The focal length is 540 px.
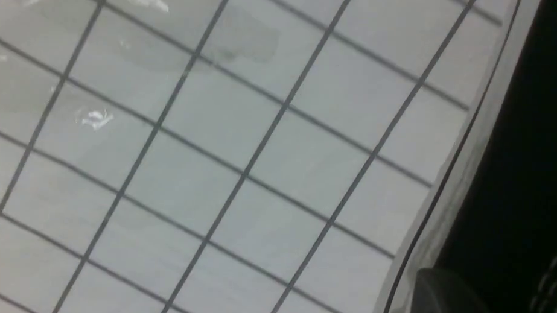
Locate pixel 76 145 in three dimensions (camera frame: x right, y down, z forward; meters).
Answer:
(-0.098, -0.006, 0.260)

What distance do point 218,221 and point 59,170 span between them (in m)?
0.08

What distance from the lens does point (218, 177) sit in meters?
0.26

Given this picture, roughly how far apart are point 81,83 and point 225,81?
6.9 cm

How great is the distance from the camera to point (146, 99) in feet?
0.84

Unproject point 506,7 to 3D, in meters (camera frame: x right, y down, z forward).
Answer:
(0.100, -0.066, 0.251)

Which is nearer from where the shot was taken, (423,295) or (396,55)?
(423,295)

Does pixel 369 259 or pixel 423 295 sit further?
pixel 369 259

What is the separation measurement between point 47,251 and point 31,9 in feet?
0.39

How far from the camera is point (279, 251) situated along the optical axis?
268mm

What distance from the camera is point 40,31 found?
252mm

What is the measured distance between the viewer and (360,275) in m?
0.27

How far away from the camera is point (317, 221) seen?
26.5 cm

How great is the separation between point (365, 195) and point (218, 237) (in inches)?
2.92

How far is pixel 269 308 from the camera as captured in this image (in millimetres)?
272

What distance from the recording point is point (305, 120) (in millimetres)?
258

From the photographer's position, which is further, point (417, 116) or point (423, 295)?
point (417, 116)

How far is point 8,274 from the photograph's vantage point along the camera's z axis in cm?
26.9

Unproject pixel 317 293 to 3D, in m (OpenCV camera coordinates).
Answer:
(0.019, 0.068, 0.271)

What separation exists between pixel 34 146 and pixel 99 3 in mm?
76

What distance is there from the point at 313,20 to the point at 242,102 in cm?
4.9
